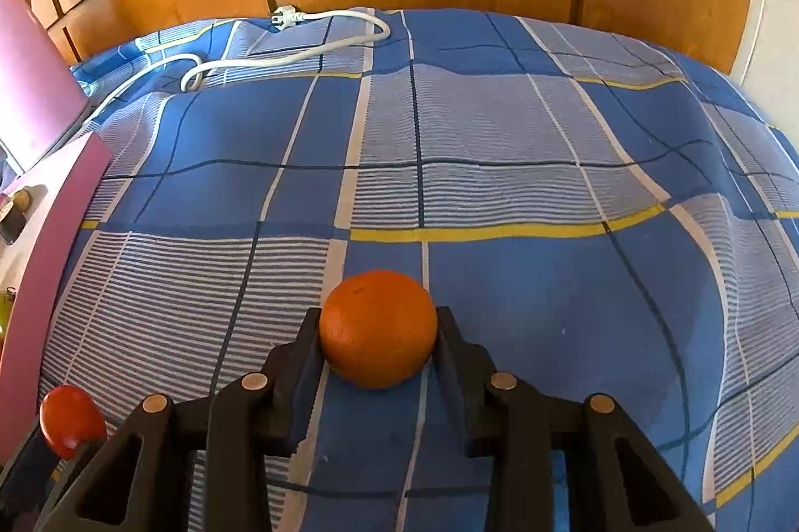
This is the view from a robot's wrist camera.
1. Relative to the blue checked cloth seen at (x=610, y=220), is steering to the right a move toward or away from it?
Toward.
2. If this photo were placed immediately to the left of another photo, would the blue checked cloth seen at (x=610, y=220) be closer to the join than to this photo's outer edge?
Yes.
